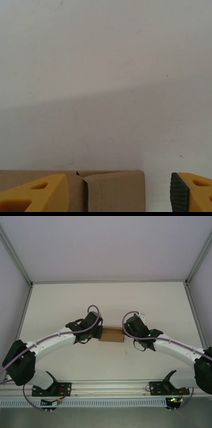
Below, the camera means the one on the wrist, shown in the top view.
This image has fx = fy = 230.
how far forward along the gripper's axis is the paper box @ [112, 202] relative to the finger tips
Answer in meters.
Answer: ~0.023 meters
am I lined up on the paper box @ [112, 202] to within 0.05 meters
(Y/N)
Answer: Y
